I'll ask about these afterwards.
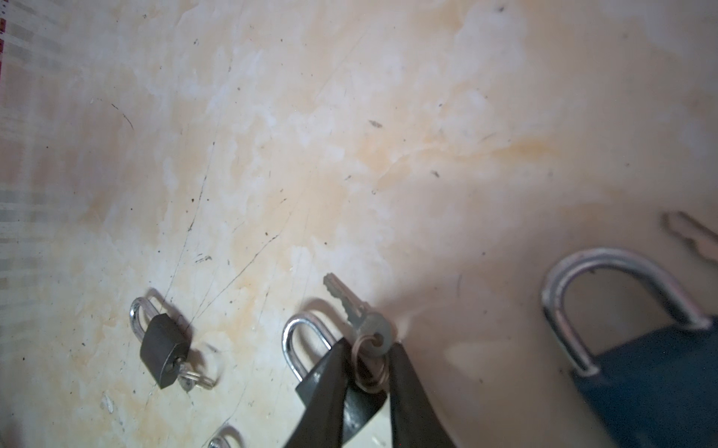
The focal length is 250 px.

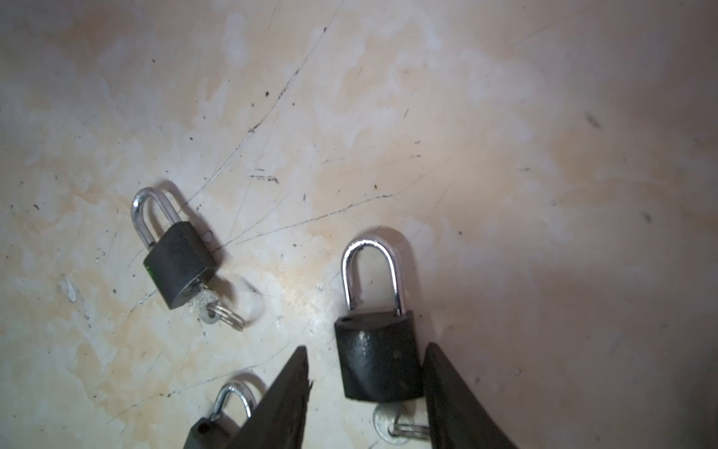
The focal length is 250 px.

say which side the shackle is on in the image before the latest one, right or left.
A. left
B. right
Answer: B
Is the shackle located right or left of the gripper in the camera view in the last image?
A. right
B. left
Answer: B
